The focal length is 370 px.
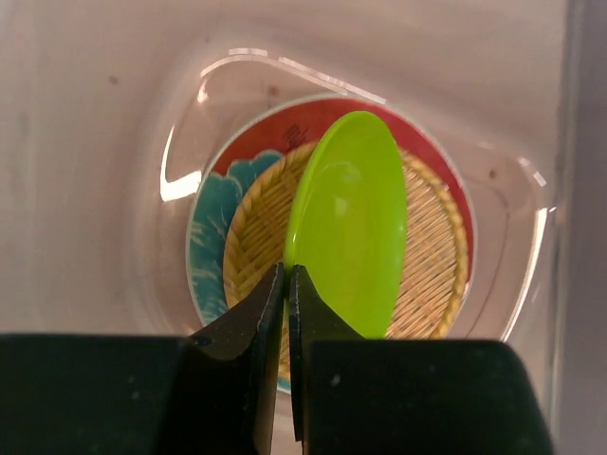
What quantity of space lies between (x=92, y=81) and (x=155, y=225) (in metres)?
0.107

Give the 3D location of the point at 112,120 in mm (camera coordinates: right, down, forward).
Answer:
(-134, -79, 258)

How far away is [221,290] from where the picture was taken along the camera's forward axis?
0.243 meters

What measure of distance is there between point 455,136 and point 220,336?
0.304 m

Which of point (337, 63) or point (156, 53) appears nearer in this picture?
point (156, 53)

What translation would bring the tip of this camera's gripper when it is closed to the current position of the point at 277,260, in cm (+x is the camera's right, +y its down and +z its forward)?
(-1.1, 0.2, 10.2)

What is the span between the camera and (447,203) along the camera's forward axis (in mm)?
271

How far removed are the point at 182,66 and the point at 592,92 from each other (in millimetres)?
356

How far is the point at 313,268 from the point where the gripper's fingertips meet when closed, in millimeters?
44

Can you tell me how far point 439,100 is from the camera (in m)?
0.316

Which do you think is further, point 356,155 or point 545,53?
point 545,53

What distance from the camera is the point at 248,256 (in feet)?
0.799

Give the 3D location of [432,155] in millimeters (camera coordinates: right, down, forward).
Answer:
(94, -57, 272)

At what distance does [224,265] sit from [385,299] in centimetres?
10.4

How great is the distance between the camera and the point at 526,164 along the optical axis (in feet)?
1.114

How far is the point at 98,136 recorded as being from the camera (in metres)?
0.256

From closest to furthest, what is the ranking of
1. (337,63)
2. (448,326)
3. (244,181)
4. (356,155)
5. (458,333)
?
1. (356,155)
2. (244,181)
3. (448,326)
4. (337,63)
5. (458,333)

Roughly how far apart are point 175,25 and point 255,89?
7.1cm

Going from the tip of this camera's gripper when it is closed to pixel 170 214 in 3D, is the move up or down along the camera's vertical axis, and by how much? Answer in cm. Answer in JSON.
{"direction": "up", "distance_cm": 3.0}

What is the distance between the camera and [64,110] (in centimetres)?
25.0

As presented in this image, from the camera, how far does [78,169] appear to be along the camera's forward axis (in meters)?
0.254

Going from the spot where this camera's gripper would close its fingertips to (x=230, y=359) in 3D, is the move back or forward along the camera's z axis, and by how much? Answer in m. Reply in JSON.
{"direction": "back", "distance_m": 0.108}

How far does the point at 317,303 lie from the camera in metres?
0.102

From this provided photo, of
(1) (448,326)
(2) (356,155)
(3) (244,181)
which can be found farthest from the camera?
(1) (448,326)

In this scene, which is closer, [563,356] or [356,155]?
[356,155]

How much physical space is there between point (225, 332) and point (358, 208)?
0.147 metres

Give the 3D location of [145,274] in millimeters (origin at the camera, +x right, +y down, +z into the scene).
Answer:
(-114, 30, 267)
